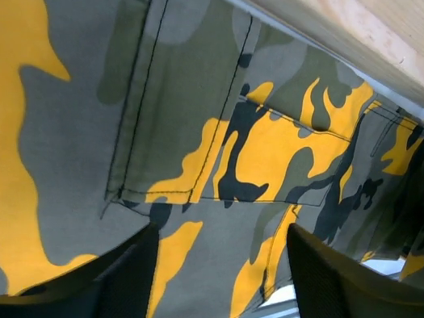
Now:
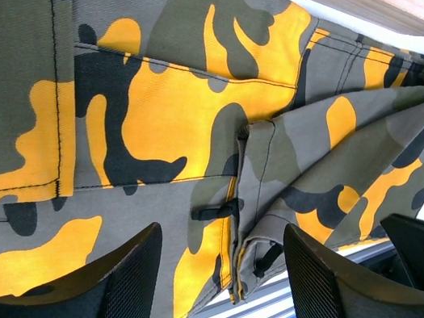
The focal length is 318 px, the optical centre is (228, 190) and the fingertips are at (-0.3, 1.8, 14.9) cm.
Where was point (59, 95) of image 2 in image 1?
[217, 129]
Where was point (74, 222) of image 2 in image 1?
[187, 223]
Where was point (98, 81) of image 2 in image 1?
[238, 122]
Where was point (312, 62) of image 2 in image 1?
[364, 123]
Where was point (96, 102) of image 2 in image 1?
[232, 136]
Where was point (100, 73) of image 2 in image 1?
[241, 116]
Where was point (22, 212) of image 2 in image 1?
[161, 210]
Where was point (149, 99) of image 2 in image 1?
[259, 137]
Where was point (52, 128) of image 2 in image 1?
[205, 152]
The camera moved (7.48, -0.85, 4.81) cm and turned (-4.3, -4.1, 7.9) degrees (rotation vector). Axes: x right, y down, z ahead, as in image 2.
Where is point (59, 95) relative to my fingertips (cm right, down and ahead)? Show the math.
Match in image 1: (217, 129)
Lens distortion: small
Without the rotation = (217, 129) rotated by (4.3, 4.1, -7.9) degrees = (230, 105)
Shift in x = 230 - 59 = 171 px
Pixels from centre = 230 - 228 = 2 px
Depth = (focal length · move right - pixels from centre · move ahead) / shift = (318 · 7.48 - 2 · 4.81) / 171 = (2378.64 - 9.62) / 171 = 2369.02 / 171 = 13.9 cm
Right of the camera = (x - centre x) · depth / focal length = (59 - 228) · 13.9 / 318 = -7.4 cm
Down from the camera = (y - centre y) · depth / focal length = (95 - 190) · 13.9 / 318 = -4.2 cm
Offset = (right, down, depth) - fingertips = (-7.4, -4.2, 13.9) - (-0.3, 1.8, 14.9) = (-7.1, -6.0, -1.0) cm
Between the fingers? no
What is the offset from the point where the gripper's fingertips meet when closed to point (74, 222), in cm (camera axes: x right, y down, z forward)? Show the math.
Match in image 1: (187, 223)
Lens distortion: small
Without the rotation = (187, 223) rotated by (4.3, 4.1, -7.9) degrees = (213, 203)
Shift in x = 213 - 74 = 139 px
Pixels from centre = 213 - 228 = -15 px
Depth = (focal length · move right - pixels from centre · move ahead) / shift = (318 · 7.48 - (-15) · 4.81) / 139 = (2378.64 - (-72.15)) / 139 = 2450.79 / 139 = 17.6 cm
Right of the camera = (x - centre x) · depth / focal length = (74 - 228) · 17.6 / 318 = -8.5 cm
Down from the camera = (y - centre y) · depth / focal length = (222 - 190) · 17.6 / 318 = 1.8 cm
Offset = (right, down, depth) - fingertips = (-8.5, 1.8, 17.6) - (-0.3, 1.8, 14.9) = (-8.2, 0.0, 2.7) cm
Between the fingers? no
